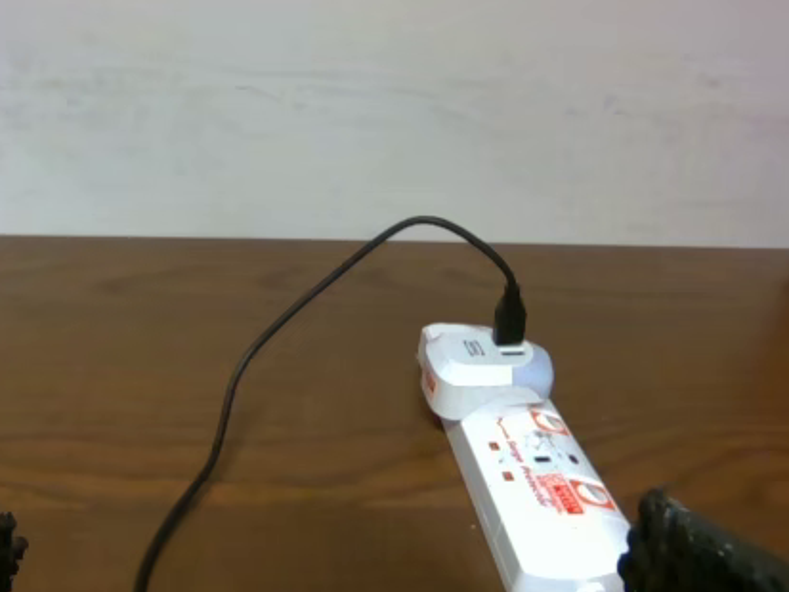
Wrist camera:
Align with the socket @ <539, 499>: left or right?
=> right
Compute the lateral displacement of the charger @ <201, 478> from the center of the fingertips. Use meters. Round it. Just the number. Use signs: + is right.
=> -0.06
How far is it, along the gripper's heading, from the fingertips to the charger @ <201, 478>, in meters? Round it. Just the number.
=> 0.19
